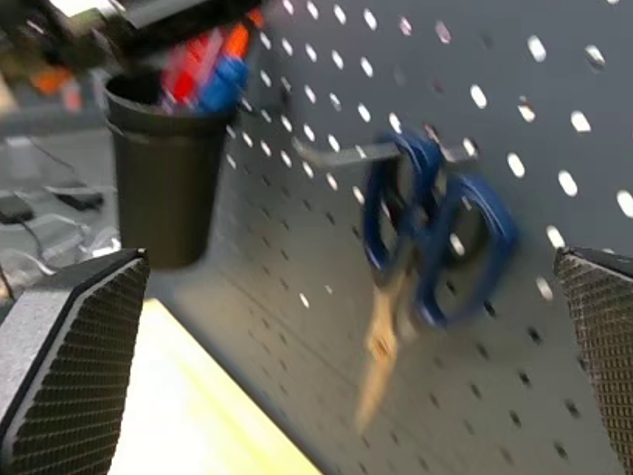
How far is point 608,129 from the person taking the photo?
0.669ft

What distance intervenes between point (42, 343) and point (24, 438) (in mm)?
11

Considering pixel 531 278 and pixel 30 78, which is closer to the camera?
pixel 30 78

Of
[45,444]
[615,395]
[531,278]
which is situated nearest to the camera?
[45,444]

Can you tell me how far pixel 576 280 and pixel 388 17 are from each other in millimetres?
192

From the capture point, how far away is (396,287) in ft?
1.013

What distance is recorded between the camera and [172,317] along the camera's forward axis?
617 mm

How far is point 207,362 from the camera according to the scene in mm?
555

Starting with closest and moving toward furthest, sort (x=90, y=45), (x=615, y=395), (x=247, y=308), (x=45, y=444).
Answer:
(x=45, y=444)
(x=615, y=395)
(x=90, y=45)
(x=247, y=308)

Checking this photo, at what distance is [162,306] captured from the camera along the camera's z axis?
0.634 meters

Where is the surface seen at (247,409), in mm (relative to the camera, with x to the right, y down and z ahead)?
(-57, 140, 501)

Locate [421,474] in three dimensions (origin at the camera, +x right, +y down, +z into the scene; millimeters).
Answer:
(58, 132, 348)

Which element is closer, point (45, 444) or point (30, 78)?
point (45, 444)

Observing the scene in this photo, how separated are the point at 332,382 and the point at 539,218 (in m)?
0.205

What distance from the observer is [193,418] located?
492 mm

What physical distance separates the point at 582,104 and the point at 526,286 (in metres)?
0.076

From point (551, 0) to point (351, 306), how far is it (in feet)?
0.646

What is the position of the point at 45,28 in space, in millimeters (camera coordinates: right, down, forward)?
(-79, -61, 172)

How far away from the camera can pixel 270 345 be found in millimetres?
455

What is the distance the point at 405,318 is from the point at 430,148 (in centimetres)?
9.7

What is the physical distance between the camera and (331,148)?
32.1 cm

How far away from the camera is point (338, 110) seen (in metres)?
0.309

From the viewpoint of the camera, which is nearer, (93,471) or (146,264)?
(93,471)
